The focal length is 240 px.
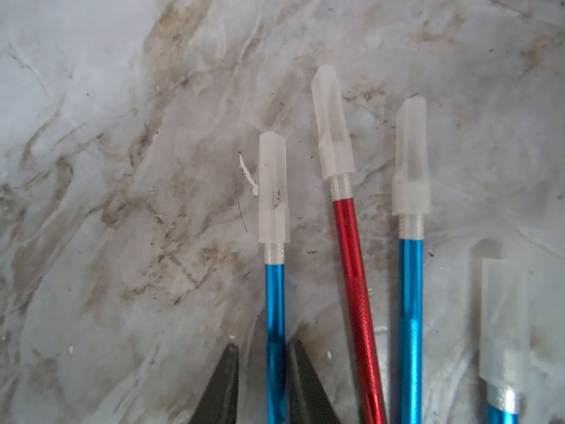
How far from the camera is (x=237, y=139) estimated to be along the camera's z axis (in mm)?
104

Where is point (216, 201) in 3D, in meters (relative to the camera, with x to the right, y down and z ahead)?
(-0.029, -0.004, 0.102)

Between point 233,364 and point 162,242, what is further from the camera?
point 162,242

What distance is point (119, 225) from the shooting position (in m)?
0.10

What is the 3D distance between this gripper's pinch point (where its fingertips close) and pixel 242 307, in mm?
18

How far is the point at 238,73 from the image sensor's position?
4.20 inches

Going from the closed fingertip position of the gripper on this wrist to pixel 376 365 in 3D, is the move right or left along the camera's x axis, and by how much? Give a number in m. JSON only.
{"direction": "right", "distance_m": 0.045}

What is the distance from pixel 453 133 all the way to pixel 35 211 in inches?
7.41

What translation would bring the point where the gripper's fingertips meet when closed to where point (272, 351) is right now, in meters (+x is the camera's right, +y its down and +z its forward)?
(0.005, -0.002, -0.001)

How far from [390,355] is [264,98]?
0.11 meters

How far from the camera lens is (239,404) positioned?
0.10 metres

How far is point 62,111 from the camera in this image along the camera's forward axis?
107 millimetres

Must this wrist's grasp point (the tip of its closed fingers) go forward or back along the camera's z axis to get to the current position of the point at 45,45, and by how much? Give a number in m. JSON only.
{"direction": "forward", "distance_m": 0.017}

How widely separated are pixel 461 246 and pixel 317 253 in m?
0.05

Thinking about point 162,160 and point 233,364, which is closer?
point 233,364

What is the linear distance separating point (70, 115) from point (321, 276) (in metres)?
0.14

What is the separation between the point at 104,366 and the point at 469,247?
0.16 meters

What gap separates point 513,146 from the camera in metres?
0.10

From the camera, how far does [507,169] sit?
101 millimetres

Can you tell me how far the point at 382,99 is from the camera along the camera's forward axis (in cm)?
10.4

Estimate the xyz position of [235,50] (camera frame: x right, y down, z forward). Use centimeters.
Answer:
(-2.2, -6.8, 10.8)

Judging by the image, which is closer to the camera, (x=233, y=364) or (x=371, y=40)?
(x=233, y=364)

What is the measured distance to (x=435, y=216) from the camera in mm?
100

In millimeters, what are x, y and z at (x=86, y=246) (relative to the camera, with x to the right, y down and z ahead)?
(-91, 15, 102)

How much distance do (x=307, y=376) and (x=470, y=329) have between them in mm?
67
